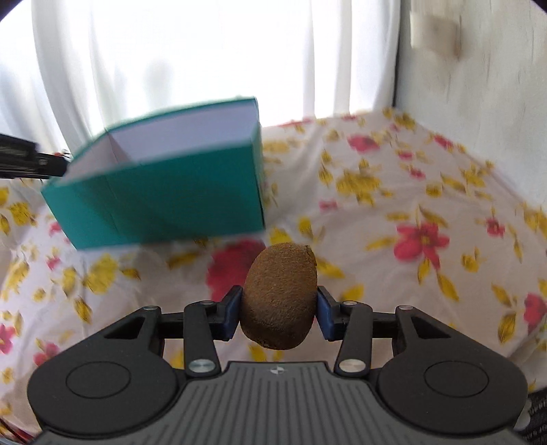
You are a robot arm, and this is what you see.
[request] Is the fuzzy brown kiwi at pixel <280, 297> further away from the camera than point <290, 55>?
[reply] no
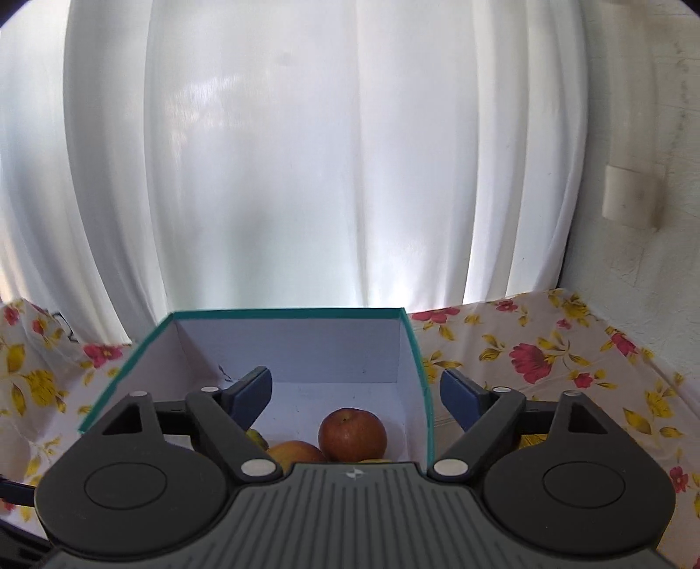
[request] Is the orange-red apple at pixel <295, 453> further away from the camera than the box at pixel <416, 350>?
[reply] no
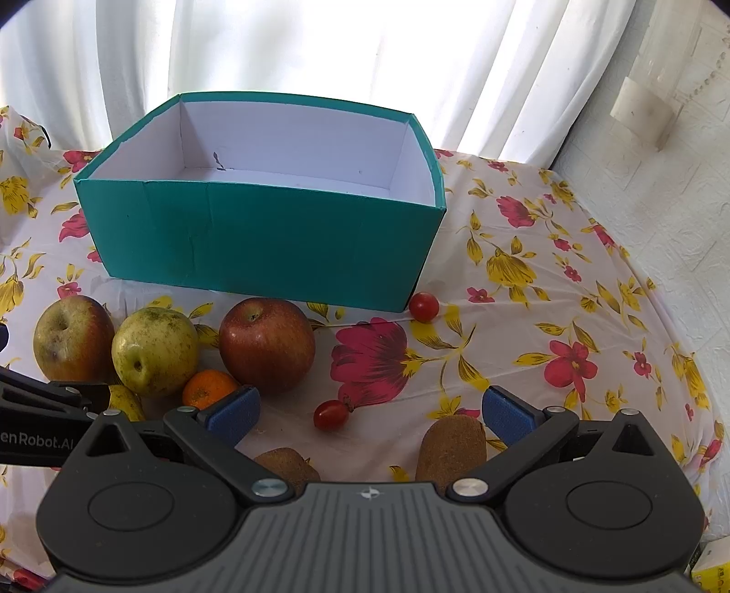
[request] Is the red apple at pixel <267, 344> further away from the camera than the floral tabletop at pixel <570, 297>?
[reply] no
